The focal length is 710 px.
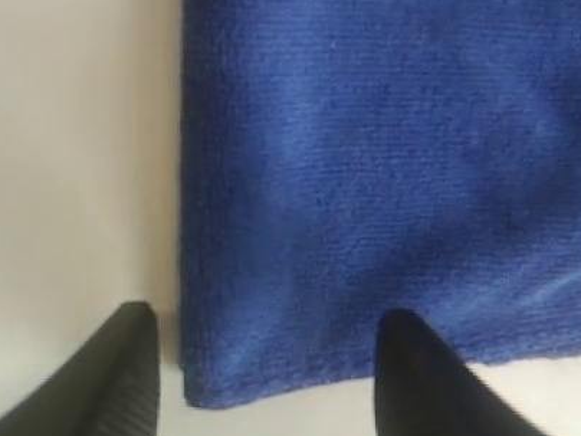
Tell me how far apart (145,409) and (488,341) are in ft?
0.24

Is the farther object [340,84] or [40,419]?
[340,84]

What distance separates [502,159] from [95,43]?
7.8 centimetres

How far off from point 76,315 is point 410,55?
0.08 metres

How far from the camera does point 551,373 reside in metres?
0.15

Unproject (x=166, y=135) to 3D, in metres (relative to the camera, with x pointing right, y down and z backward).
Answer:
(-0.022, -0.015, -0.125)

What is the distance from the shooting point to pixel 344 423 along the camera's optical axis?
145 mm

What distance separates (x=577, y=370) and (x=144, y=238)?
96 mm

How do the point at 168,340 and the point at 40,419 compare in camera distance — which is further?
the point at 168,340

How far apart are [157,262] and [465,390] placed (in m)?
0.06

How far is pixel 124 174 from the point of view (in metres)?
0.12

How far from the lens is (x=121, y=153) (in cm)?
12.3

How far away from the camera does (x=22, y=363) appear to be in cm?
12.7

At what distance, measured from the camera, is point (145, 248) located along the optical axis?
0.13 meters

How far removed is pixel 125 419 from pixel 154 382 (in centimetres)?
1.8

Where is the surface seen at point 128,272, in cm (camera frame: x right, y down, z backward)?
(-2.9, 1.0, -12.8)

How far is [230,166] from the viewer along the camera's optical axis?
12.2cm

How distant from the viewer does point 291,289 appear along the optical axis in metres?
0.13

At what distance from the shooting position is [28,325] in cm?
12.5

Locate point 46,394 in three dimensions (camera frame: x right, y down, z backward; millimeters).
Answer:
(-29, 21, -86)

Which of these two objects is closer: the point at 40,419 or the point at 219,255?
the point at 40,419
